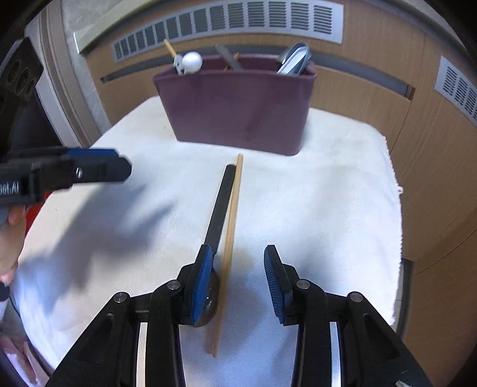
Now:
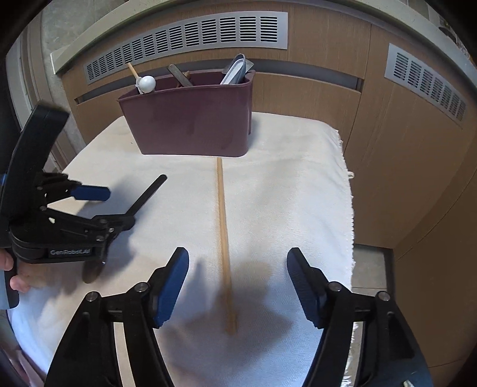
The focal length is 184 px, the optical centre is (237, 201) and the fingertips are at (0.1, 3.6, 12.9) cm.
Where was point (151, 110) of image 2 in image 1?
[193, 93]
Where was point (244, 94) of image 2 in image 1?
[308, 87]
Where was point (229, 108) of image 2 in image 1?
[287, 100]
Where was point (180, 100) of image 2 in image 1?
[230, 84]
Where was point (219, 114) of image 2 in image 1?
[277, 106]
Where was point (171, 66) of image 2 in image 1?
[219, 45]
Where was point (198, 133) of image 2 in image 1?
[247, 124]
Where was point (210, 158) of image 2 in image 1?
[258, 154]
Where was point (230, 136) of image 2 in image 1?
[284, 132]
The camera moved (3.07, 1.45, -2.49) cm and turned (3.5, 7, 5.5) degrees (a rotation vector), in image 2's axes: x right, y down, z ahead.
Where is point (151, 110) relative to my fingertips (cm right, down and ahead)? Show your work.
Match in image 1: (193, 93)
Lens distortion: too large to triangulate
Estimated depth: about 19.7 cm
Right of the camera: about -11.0 cm
Down from the camera: about -11.7 cm
From the fingertips = (right, down, depth) - fingertips = (-11.0, -11.7, 19.7) - (0.1, 3.6, 12.9) = (-11.1, -15.3, 6.8) cm
Between the fingers? no
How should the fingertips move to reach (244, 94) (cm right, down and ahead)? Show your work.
Match in image 1: (308, 87)
Lens distortion: too large to triangulate
Estimated depth: about 17.6 cm
Right of the camera: about 0.8 cm
Down from the camera: about -11.7 cm
From the fingertips = (right, down, depth) - fingertips = (0.8, -11.7, 17.6) - (0.1, 3.6, 12.9) = (0.7, -15.3, 4.7) cm
Between the fingers? no
